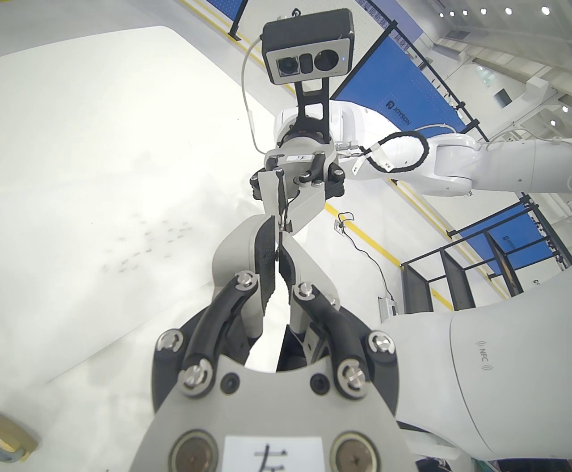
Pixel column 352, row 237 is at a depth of 199.6 cm.
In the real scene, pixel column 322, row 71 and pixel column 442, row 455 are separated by 52.5 cm, point to point.
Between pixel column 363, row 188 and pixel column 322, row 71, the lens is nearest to pixel column 322, row 71.
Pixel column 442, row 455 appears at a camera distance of 28.6 cm.
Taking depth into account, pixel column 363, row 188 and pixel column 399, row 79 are 122.2 cm apart.
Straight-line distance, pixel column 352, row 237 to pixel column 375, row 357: 204.0 cm.
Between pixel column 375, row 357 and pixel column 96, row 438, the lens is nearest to pixel column 375, row 357.
